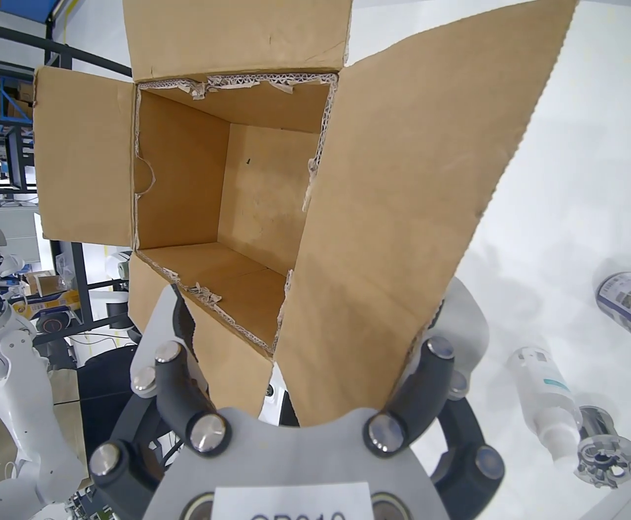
Measured in 3D, the distance from the surface at <497, 304> to the surface at <302, 322> is 221 mm.
From the lens, the surface at <497, 304> is about 256 mm away.
Of the surface at <552, 307> and the surface at <460, 231>, the more remote from the camera is the surface at <552, 307>.
From where the picture was taken, the surface at <533, 334> is about 242 mm away.
